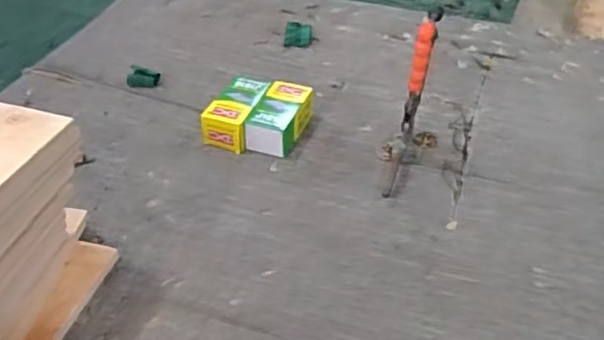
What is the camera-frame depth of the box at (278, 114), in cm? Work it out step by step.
Edge pixels: (300, 84), (258, 152)
Actual size across the line of sight ≈ 12.2 cm
Size in pixels = sqrt((300 - 258)^2 + (152 - 84)^2) = 80 px
Focal length ≈ 630 px
Distance from the camera = focal length * actual size / size in pixels = 630 * 12.2 / 80 = 96.1 cm
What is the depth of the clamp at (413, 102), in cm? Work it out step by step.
Edge pixels: (434, 7), (383, 197)
Actual size across the line of sight ≈ 26.6 cm
Size in pixels = sqrt((434 - 383)^2 + (197 - 7)^2) = 197 px
Distance from the camera = focal length * actual size / size in pixels = 630 * 26.6 / 197 = 85.1 cm
